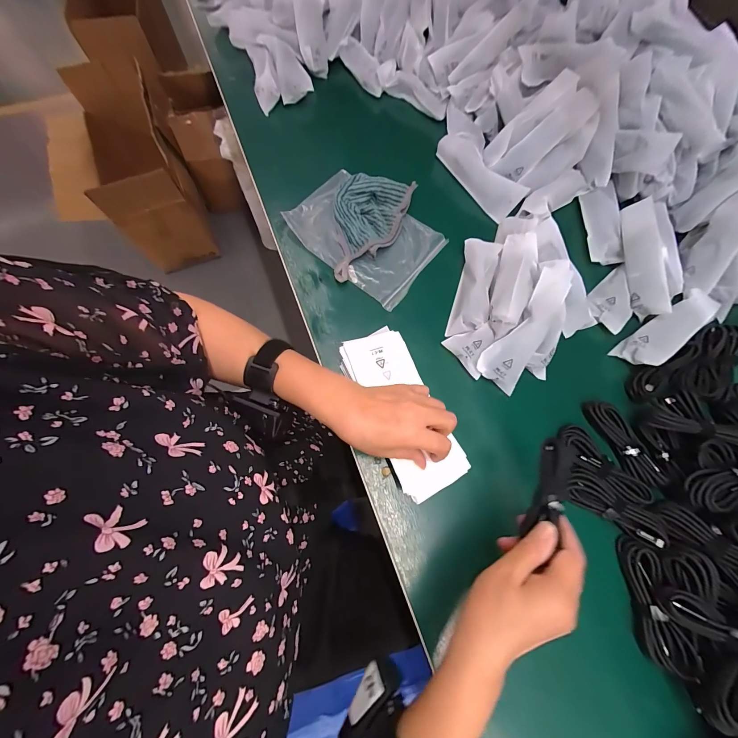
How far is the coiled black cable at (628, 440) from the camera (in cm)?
37.3
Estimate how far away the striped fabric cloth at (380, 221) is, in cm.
44.6
